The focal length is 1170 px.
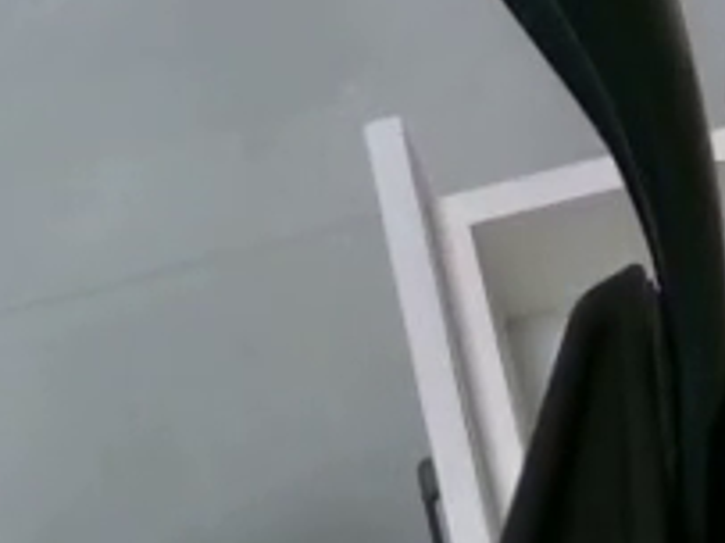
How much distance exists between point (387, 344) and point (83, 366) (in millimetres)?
313

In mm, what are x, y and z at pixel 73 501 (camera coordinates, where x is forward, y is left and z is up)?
(1197, 276, -228)

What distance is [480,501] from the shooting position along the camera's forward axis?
0.487 metres

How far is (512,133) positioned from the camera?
120.2 cm

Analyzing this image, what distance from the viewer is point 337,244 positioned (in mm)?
1215

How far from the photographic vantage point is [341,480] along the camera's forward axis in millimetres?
1123

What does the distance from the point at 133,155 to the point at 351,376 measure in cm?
36.1

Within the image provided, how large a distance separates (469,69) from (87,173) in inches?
16.63

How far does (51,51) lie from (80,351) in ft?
1.188

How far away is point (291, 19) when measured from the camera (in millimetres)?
1331

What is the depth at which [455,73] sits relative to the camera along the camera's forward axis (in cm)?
124.8

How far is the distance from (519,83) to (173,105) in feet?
1.239

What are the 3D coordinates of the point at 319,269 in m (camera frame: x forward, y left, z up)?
(1.211, 0.041, -0.001)

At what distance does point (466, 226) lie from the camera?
576mm

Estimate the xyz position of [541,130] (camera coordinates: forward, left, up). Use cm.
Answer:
(119.4, -18.1, 14.3)

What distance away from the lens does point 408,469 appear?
1107 millimetres

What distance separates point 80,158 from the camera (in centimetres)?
134.3
